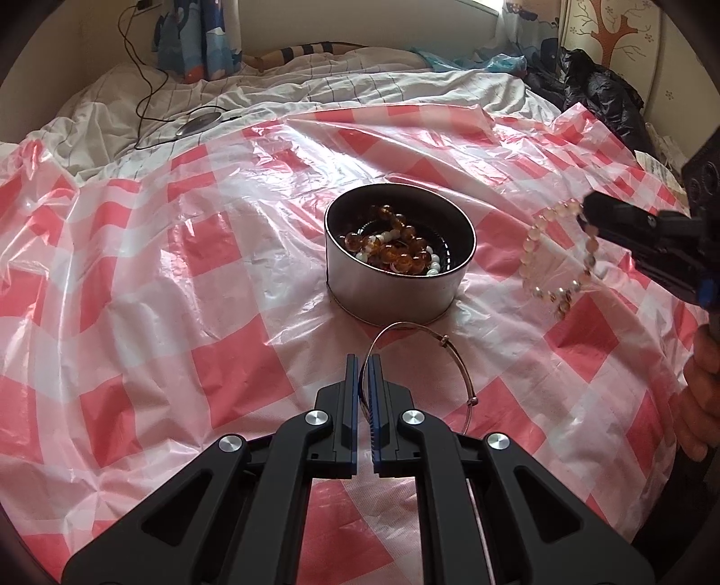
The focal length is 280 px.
What's the z-distance of the tin @ (398, 288) from the camera? No need to be exact. Use a full sentence.
=> The distance from the camera to the tin @ (398, 288) is 147 mm.
What distance is the bed @ (315, 86) from the camera at? No need to be exact. Use a full sentence.
=> The bed @ (315, 86) lies at roughly 535 mm from the camera.
What's the z-distance of the plastic sheet @ (180, 279) from the camera? No need to be exact. Use a full sentence.
=> Relative to the camera, the plastic sheet @ (180, 279) sits at a depth of 172 mm.
Estimate depth: the point at (283, 396). No need to be exact. Use a full sentence.
=> The camera sees the point at (283, 396) at a depth of 144 mm.
